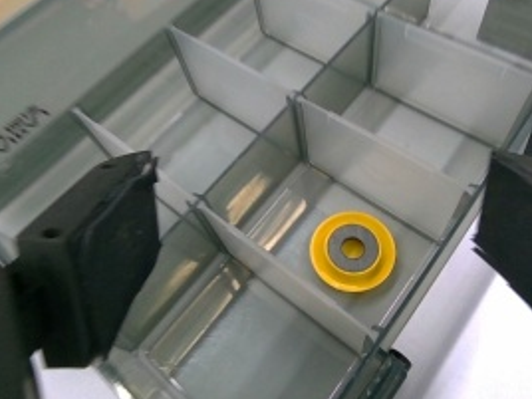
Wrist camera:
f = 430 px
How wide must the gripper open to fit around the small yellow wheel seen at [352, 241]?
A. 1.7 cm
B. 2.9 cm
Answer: B
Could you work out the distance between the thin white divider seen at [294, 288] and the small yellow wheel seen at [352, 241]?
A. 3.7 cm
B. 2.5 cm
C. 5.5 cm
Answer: A
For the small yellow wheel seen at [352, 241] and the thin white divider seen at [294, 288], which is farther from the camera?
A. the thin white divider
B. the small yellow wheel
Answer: B
